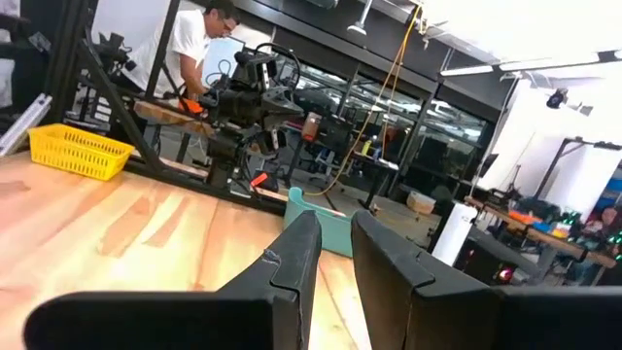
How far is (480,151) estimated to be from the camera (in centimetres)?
484.3

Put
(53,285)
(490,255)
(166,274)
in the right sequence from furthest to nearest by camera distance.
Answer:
(490,255), (166,274), (53,285)

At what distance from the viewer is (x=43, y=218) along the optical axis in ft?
1.40

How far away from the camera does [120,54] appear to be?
5.948 feet

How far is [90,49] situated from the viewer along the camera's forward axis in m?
0.64

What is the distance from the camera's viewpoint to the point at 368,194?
4.70 m

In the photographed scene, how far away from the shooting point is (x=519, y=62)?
3745mm

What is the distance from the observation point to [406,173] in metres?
4.86

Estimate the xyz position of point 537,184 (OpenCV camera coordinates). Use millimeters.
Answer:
(3185, 166, 4366)

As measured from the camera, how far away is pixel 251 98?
0.60 m

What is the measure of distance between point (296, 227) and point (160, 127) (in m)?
1.80

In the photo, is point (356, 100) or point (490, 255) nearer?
point (490, 255)

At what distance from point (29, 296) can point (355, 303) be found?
0.42 meters

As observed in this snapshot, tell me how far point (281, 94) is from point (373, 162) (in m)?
3.52

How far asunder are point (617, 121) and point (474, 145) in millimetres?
1589

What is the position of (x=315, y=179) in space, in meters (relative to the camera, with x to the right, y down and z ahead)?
(0.088, 0.098, 4.454)

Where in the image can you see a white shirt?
(190, 49)

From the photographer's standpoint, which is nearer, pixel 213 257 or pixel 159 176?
pixel 213 257
